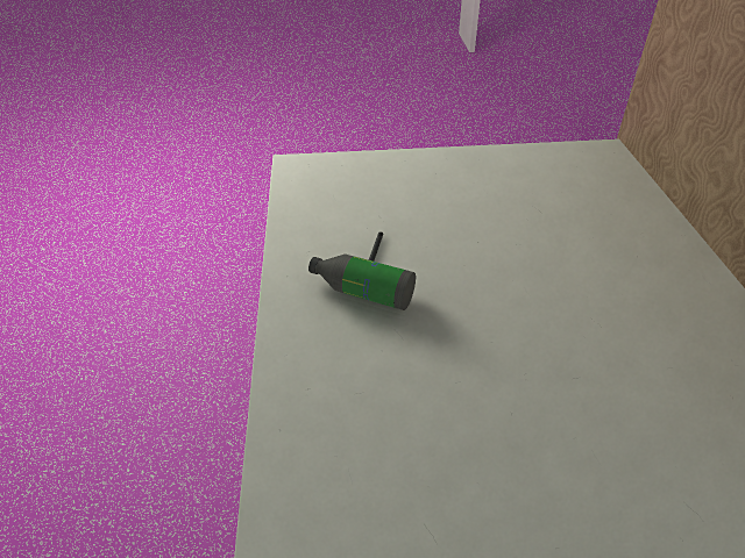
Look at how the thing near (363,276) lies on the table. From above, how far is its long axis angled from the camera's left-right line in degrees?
23

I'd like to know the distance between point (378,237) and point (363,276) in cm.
18

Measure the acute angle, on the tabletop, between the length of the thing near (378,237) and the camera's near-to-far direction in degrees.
13

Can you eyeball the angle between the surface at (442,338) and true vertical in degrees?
90

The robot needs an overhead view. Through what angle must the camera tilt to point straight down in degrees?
49

